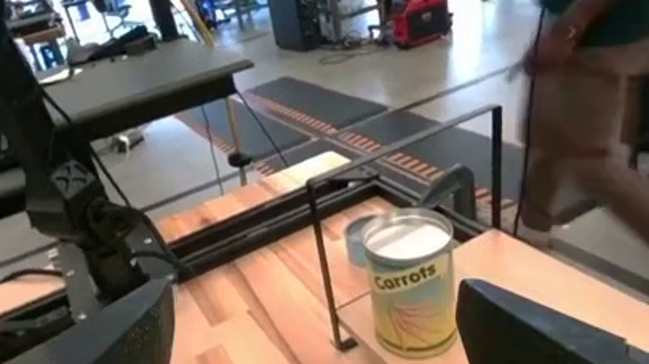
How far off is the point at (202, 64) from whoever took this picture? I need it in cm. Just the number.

106.1

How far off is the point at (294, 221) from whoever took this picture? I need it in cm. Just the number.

69.8

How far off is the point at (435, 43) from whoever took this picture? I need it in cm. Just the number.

459.8

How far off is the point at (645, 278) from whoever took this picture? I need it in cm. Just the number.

176.1

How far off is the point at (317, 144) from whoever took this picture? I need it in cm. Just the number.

313.2

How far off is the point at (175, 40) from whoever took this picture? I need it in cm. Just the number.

137.0

